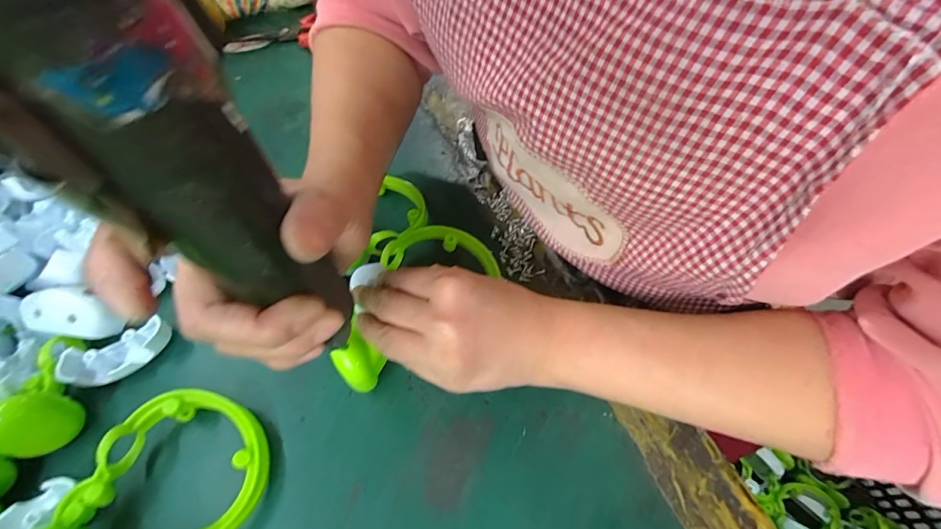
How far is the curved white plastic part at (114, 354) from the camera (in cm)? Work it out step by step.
Endpoints: (55, 376), (172, 333)
Physical size ≈ 9.2 cm
Size in pixels = √((172 - 55)² + (376 - 333)²) = 125 px
Focal length ≈ 400 px
Distance = focal length · physical size / size in pixels = 400 · 9.2 / 125 = 29.4 cm
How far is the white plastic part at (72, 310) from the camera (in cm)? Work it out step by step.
Endpoints: (18, 307), (126, 322)
Physical size ≈ 8.1 cm
Size in pixels = √((126 - 18)² + (322 - 307)²) = 109 px
Distance = focal length · physical size / size in pixels = 400 · 8.1 / 109 = 29.7 cm
